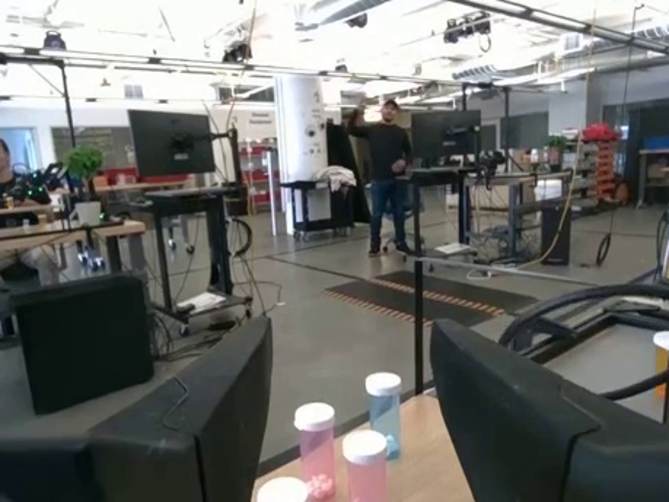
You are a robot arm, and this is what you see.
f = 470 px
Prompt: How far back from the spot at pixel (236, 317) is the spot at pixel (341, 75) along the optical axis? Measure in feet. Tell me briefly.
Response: Looks like 5 feet.

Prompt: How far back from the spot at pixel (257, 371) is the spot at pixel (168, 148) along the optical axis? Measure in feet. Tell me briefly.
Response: Looks like 7 feet.

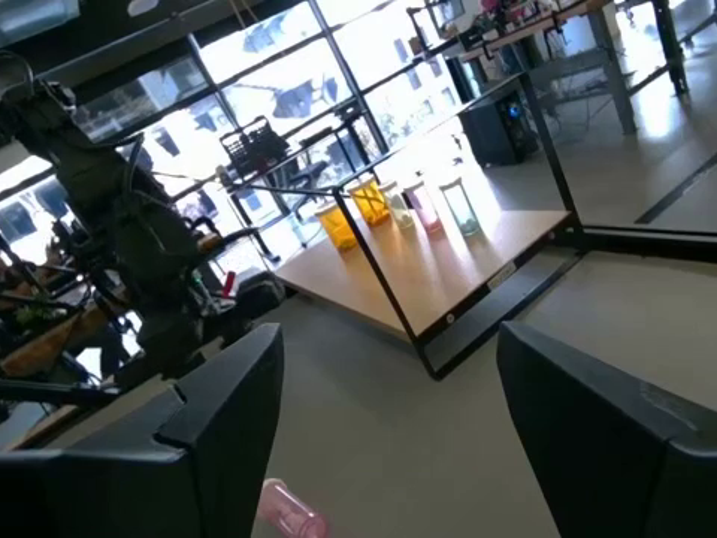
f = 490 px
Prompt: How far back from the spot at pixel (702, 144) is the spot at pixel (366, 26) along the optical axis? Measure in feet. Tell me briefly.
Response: Looks like 3 feet.

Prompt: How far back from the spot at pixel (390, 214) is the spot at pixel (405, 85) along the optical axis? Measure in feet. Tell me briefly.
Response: Looks like 9 feet.

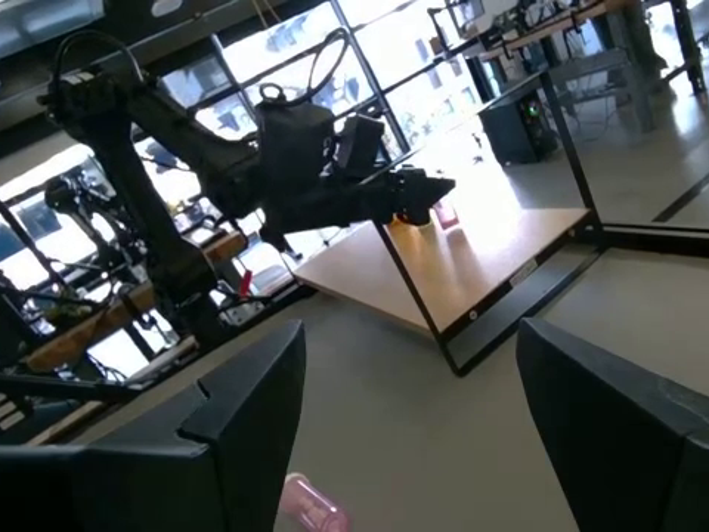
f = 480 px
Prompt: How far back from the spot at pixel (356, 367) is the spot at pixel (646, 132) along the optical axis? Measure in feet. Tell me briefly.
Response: Looks like 7 feet.

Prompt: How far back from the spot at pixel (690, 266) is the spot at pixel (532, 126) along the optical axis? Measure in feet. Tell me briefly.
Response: Looks like 9 feet.

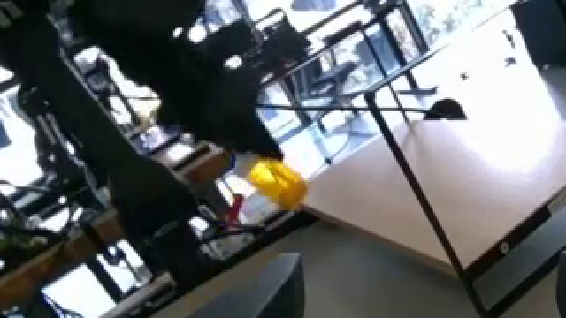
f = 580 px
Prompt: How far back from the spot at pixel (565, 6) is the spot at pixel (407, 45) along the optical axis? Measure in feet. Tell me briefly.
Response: Looks like 2 feet.

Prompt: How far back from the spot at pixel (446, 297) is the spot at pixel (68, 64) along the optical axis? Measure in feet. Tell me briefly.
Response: Looks like 1 foot.

